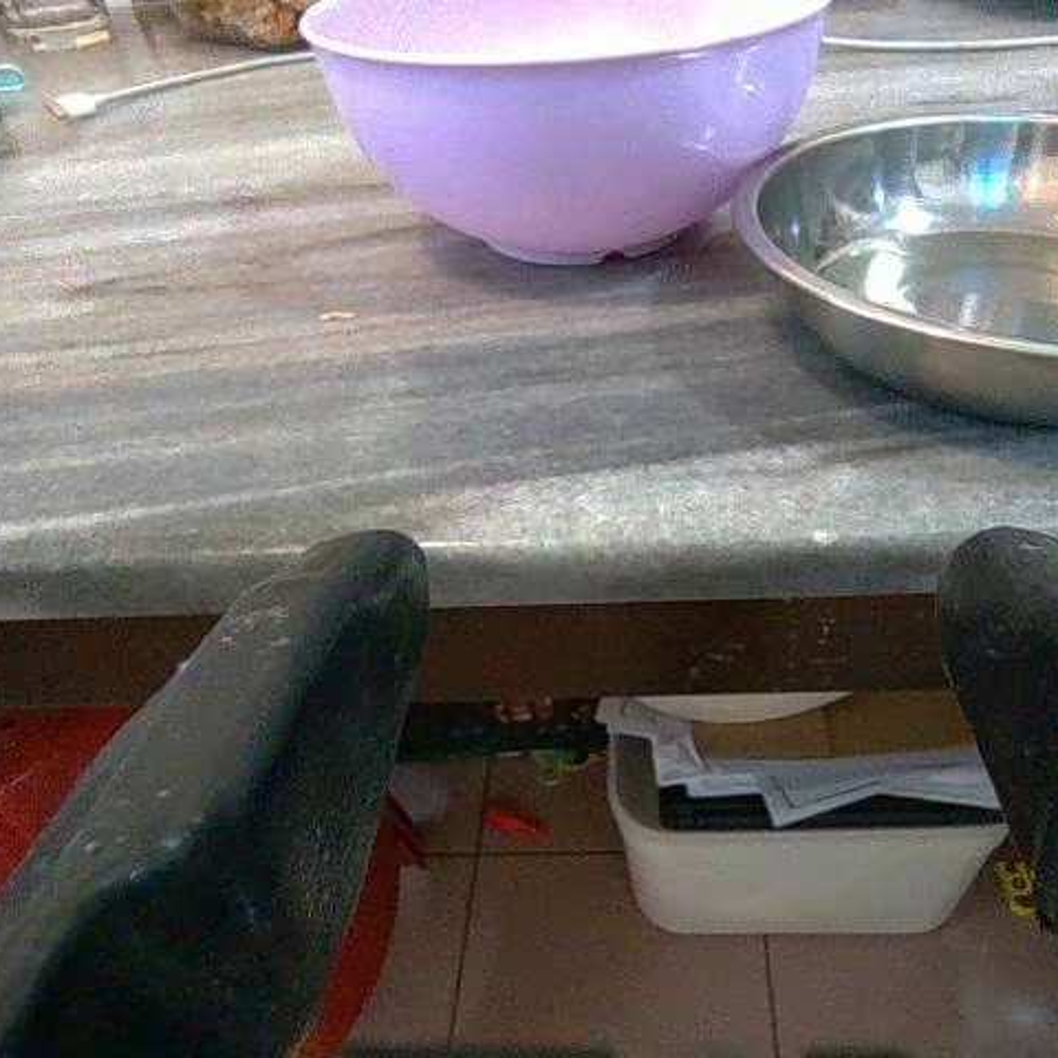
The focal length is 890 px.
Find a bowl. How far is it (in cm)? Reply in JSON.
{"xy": [560, 111], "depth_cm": 20.2}
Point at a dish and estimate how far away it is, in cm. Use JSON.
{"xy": [1054, 265], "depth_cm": 23.7}
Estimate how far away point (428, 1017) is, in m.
0.759
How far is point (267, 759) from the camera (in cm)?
6.1
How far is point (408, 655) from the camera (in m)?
0.095
